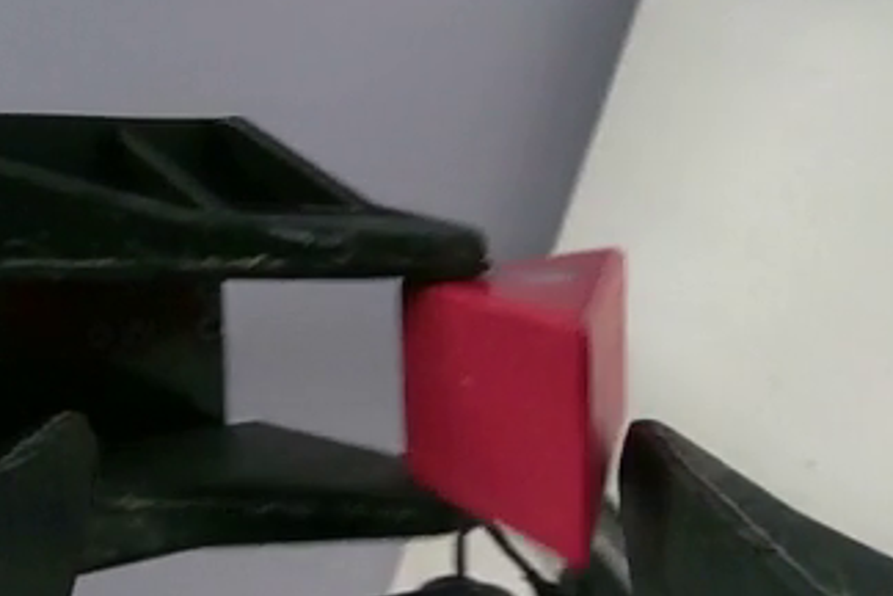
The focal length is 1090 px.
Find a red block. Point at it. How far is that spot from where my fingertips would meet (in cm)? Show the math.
Where the fingertips would meet: at (351, 446), depth ≈ 14.9 cm
Red block: at (514, 349), depth ≈ 13.2 cm
Forward = object depth - fingertip depth = 13.2 - 14.9 = -1.7 cm
Right of the fingertips ≈ 2.0 cm
Down from the fingertips ≈ -1.4 cm
Total distance = sqrt(forward^2 + right^2 + down^2) = sqrt((-1.7)^2 + 2.0^2 + (-1.4)^2) = 3.0 cm
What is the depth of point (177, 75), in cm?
63.7
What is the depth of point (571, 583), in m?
0.602
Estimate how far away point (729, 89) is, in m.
0.565
